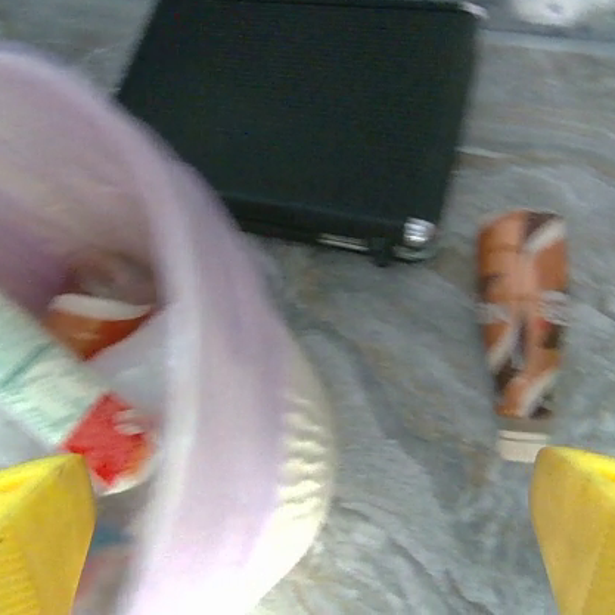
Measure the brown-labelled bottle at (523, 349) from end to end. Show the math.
True span: about 16.2 cm
Edge pixels: (521, 210), (526, 462)
Span in the image = sqrt((526 - 521)^2 + (462 - 210)^2) = 252 px
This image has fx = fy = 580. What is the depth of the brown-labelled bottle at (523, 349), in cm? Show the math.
Depth = focal length * true span / span in the image = 580 * 16.2 / 252 = 37.3 cm
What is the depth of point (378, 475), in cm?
40.5
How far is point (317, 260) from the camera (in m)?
0.47
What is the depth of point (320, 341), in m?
0.45
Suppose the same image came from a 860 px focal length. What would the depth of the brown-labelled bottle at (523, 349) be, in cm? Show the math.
Depth = focal length * true span / span in the image = 860 * 16.2 / 252 = 55.3 cm
